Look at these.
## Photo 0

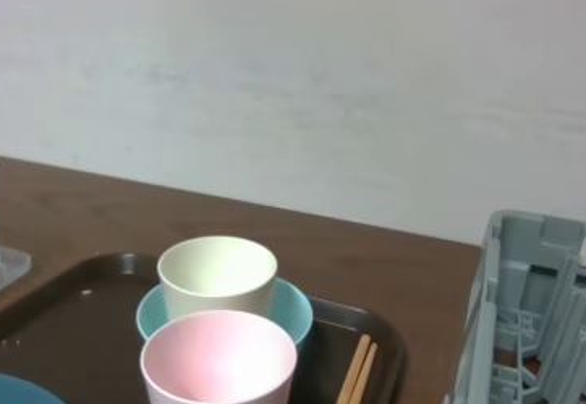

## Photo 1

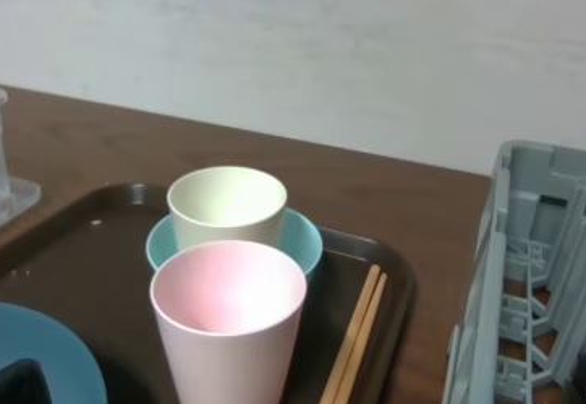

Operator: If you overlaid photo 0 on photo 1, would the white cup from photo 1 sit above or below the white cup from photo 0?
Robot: Above
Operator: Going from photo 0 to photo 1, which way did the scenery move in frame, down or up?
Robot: Up
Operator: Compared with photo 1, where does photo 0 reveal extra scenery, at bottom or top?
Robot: Top
